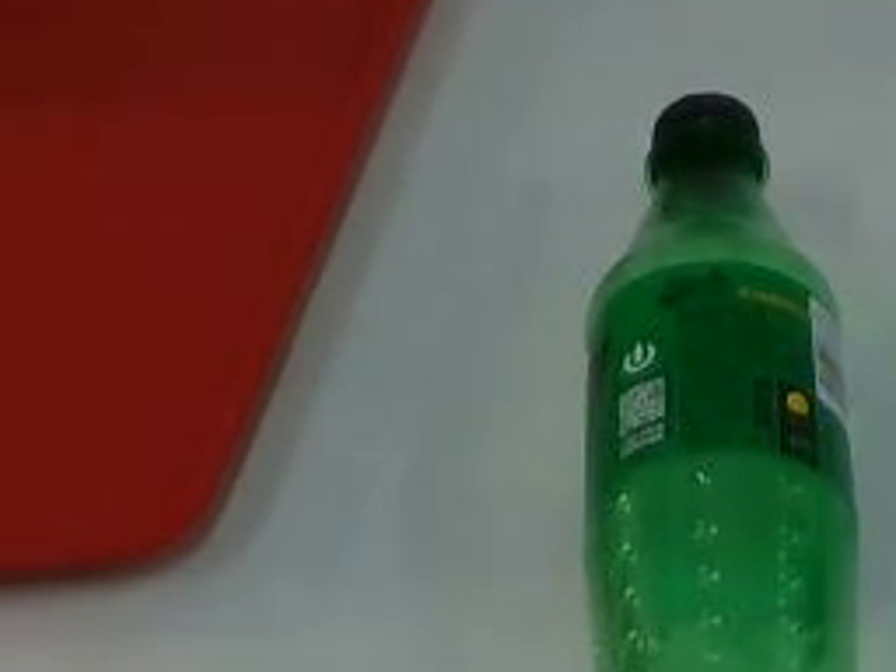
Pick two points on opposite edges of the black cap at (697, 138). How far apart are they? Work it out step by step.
Physical size ≈ 2.7 cm
Opposite edges: (651, 140), (756, 137)
Size in the image = √((756 - 651)² + (140 - 137)²) = 105 px
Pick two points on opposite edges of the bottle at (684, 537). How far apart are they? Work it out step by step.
Physical size ≈ 5.7 cm
Opposite edges: (589, 537), (855, 537)
Size in the image = 855 - 589 = 266 px
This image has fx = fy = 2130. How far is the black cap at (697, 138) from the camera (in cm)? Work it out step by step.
Distance = focal length × physical size / size in the image = 2130 × 2.7 / 105 = 54.8 cm
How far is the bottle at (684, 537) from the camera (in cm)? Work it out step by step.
Distance = focal length × physical size / size in the image = 2130 × 5.7 / 266 = 45.6 cm
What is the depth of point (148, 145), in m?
0.619
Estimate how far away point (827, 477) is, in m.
0.454
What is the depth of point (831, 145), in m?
0.603
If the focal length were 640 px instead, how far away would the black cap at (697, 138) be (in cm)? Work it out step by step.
Distance = focal length × physical size / size in the image = 640 × 2.7 / 105 = 16.5 cm
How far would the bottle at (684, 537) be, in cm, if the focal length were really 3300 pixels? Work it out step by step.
Distance = focal length × physical size / size in the image = 3300 × 5.7 / 266 = 70.7 cm
